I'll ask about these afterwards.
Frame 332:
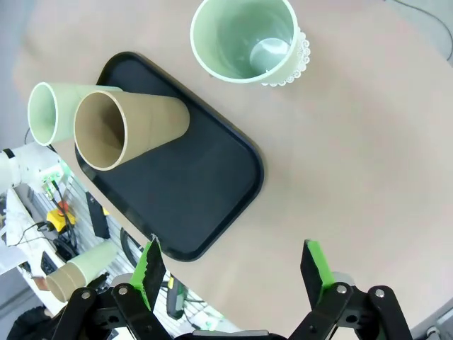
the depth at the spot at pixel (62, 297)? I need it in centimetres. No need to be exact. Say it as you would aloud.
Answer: fifty-two centimetres
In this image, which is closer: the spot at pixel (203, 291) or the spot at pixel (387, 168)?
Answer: the spot at pixel (387, 168)
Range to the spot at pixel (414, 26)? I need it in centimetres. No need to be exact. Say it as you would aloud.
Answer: twenty-four centimetres
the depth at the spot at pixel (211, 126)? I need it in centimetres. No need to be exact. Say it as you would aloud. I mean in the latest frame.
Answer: thirty-seven centimetres
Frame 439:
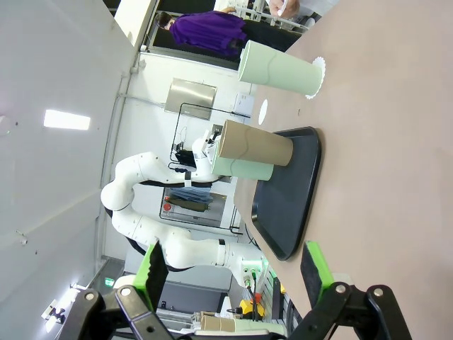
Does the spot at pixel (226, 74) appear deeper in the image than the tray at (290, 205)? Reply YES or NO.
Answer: YES
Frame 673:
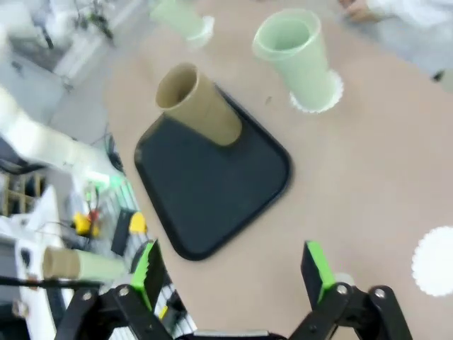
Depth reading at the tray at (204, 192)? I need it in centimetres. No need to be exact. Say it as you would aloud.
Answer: forty-seven centimetres
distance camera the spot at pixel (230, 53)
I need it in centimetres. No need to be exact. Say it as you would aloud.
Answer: fifty-six centimetres
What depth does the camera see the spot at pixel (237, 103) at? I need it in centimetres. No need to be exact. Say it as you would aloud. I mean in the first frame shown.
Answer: thirty-five centimetres
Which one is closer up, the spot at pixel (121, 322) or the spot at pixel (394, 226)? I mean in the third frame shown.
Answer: the spot at pixel (121, 322)
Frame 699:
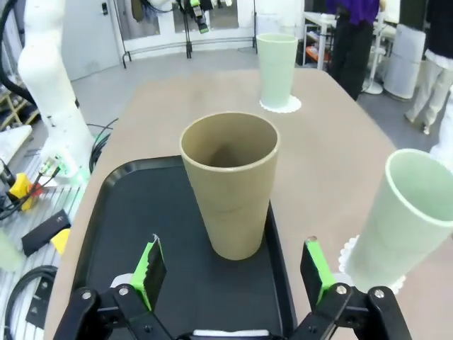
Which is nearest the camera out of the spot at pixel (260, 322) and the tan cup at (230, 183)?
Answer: the tan cup at (230, 183)
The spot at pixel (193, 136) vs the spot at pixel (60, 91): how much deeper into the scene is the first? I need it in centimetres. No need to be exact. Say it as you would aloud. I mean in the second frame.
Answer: two hundred seventeen centimetres
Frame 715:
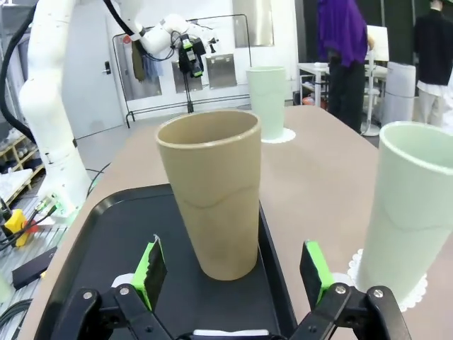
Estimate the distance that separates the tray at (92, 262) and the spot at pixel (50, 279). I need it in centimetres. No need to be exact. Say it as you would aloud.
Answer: seven centimetres
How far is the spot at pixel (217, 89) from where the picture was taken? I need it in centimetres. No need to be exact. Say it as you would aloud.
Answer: three hundred eighty-two centimetres
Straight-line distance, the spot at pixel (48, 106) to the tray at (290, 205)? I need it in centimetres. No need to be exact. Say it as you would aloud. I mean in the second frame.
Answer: two hundred forty-seven centimetres
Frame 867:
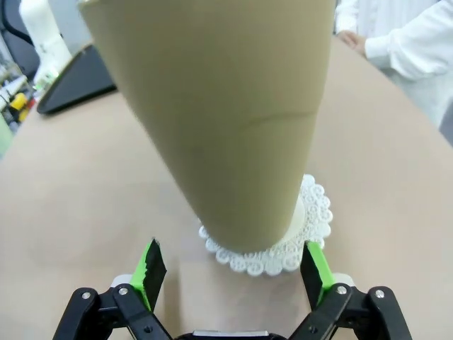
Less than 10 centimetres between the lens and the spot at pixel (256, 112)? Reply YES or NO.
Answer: YES
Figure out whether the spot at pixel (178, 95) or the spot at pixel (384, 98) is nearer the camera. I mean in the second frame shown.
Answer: the spot at pixel (384, 98)
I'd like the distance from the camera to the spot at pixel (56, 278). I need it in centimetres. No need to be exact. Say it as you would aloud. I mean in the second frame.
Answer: two hundred fifty-five centimetres
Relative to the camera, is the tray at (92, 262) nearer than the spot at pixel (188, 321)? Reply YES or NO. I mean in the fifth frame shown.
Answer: NO
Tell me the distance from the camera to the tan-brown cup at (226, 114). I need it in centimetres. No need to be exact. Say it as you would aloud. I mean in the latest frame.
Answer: seven centimetres
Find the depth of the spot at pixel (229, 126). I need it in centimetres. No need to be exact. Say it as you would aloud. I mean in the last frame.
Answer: seven centimetres
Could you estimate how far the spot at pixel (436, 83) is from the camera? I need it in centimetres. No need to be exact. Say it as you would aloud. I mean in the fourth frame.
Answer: one hundred sixty-nine centimetres
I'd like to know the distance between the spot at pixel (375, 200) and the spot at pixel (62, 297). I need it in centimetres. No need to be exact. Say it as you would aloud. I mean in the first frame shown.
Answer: seventy-four centimetres
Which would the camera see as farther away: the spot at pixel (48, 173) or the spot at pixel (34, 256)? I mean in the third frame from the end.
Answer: the spot at pixel (48, 173)
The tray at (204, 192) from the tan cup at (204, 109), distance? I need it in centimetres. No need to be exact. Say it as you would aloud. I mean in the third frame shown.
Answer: sixteen centimetres
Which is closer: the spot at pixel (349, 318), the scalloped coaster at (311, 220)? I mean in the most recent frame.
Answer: the spot at pixel (349, 318)
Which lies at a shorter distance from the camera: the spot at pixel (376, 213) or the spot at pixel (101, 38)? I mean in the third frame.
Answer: the spot at pixel (376, 213)
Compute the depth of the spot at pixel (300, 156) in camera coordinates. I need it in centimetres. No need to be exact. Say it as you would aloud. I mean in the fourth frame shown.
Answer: forty-four centimetres
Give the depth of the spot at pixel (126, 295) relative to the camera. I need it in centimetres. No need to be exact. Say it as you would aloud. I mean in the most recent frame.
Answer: nine centimetres
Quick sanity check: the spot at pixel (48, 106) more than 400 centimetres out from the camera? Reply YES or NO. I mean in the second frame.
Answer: NO
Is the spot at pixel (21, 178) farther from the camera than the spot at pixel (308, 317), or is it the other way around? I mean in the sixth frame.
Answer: the spot at pixel (21, 178)
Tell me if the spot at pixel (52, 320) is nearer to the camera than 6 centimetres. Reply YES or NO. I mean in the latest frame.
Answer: NO
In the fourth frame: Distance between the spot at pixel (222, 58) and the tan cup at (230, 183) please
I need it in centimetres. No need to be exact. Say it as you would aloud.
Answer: three hundred fifty-two centimetres
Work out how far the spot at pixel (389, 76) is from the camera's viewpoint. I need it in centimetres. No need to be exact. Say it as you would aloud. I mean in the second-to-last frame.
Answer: two hundred twenty-seven centimetres
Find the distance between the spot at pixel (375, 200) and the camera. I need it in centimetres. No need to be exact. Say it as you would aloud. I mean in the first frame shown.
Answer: thirty-two centimetres
